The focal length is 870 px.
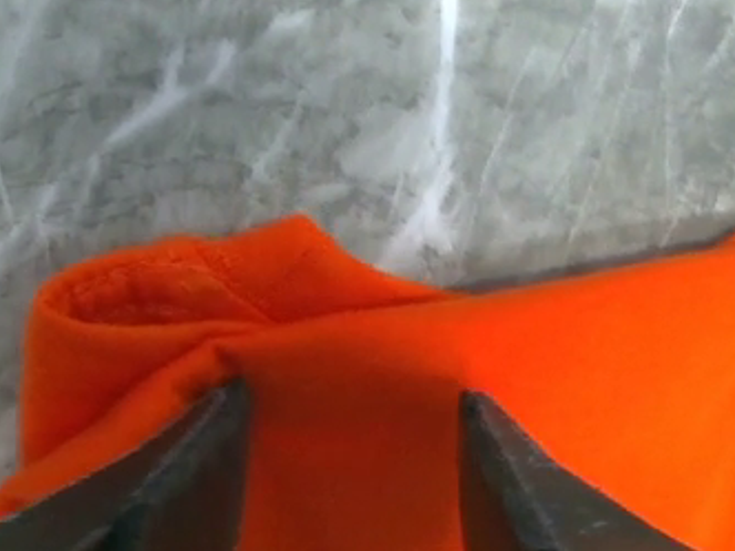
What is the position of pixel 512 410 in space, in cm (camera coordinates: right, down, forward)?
(2.8, 2.6, 16.6)

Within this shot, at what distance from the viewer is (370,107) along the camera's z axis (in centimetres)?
16.2

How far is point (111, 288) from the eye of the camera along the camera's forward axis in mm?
138

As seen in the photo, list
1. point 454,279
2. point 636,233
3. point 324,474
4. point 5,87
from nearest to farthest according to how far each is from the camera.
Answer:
1. point 5,87
2. point 324,474
3. point 454,279
4. point 636,233

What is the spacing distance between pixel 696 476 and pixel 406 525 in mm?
79

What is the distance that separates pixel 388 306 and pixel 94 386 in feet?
0.174

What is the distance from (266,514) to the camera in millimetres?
149

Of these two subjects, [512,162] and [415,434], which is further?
[512,162]

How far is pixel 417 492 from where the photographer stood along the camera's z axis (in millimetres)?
159

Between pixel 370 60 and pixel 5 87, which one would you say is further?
pixel 370 60

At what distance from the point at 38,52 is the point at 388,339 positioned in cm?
7.2

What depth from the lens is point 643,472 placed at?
187mm

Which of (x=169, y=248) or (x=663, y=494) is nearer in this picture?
(x=169, y=248)

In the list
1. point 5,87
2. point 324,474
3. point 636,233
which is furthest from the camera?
point 636,233

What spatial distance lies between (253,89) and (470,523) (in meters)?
0.080

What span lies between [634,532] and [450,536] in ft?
0.267

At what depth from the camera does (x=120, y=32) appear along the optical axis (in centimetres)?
13.7

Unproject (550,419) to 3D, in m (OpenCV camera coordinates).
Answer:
(0.036, 0.029, 0.171)

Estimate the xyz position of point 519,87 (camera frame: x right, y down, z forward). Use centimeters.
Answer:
(3.1, -3.8, 17.8)

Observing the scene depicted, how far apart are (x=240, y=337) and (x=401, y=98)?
0.185 feet

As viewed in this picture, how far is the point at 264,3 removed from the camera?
14.8 centimetres

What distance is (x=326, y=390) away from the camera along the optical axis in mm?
148

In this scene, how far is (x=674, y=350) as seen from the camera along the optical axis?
0.626 feet
